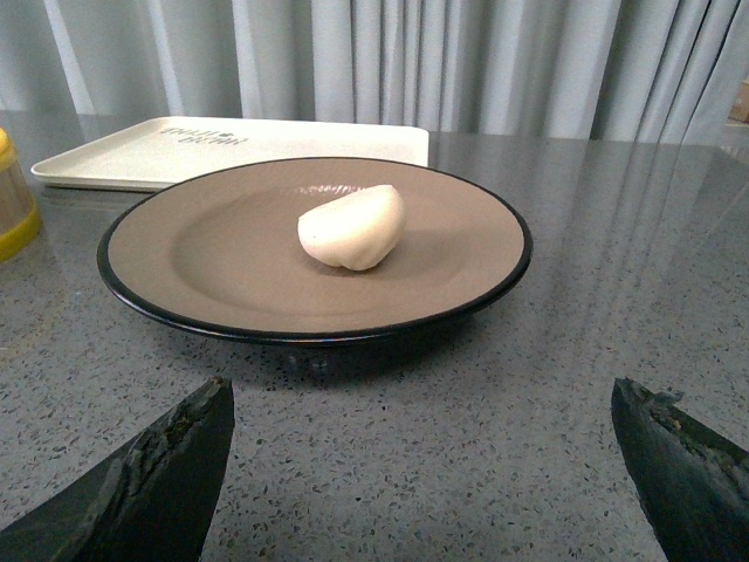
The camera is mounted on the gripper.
Q: Which way, left or right, should the robot turn its wrist to bring the yellow-rimmed wooden steamer basket @ (19, 213) to the middle of the picture? Return JSON.
A: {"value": "left"}
Q: Which half, top or bottom, does the beige plate @ (206, 256) occupy after the frame is given a three-quarter turn clockwise? Return JSON.
A: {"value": "bottom"}
